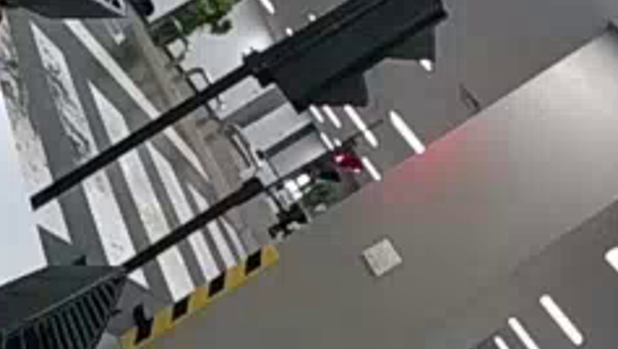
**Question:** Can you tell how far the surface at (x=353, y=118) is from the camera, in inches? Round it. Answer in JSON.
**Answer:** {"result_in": 320}

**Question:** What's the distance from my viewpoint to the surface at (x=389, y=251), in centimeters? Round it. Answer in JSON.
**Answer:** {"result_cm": 240}

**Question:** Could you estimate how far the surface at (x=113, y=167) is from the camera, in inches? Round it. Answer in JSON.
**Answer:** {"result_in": 155}

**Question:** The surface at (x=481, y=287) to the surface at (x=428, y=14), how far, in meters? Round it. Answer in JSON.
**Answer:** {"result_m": 1.08}

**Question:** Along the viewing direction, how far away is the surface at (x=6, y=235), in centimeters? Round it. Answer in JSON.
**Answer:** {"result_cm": 58}

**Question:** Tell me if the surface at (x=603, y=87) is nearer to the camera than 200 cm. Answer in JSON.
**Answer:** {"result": false}

